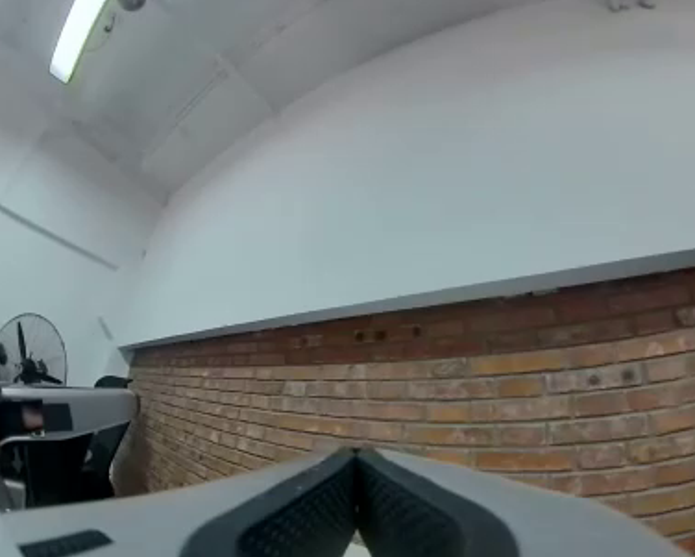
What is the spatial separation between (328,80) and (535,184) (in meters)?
1.646

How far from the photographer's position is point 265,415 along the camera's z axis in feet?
3.106

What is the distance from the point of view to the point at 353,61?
155.4cm

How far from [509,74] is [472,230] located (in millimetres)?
746

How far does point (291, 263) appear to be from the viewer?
1.023 m

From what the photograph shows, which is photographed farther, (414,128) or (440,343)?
(414,128)

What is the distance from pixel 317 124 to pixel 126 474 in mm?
2622

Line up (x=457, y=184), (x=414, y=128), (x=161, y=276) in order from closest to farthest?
(x=457, y=184) → (x=414, y=128) → (x=161, y=276)

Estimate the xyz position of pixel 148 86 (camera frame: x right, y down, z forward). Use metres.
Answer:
(-1.565, -1.557, 1.747)

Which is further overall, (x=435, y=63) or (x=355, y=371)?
(x=435, y=63)

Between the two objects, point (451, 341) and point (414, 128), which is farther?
point (414, 128)

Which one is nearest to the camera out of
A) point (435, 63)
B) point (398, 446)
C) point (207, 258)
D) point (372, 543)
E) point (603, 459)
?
point (372, 543)

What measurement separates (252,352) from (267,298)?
296mm

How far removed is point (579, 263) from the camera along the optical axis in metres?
0.487

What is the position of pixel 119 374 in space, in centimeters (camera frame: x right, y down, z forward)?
(-199.6, 77.8, 194.6)

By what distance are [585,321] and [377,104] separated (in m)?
1.214

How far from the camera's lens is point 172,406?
4.411 ft

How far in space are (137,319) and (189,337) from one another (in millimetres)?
967

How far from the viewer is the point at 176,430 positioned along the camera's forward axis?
1230mm

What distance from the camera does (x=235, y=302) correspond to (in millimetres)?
1128

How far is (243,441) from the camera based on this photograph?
0.947 m

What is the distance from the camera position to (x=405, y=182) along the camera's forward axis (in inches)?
34.68

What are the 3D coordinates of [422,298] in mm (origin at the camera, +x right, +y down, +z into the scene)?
(195, 51, 704)
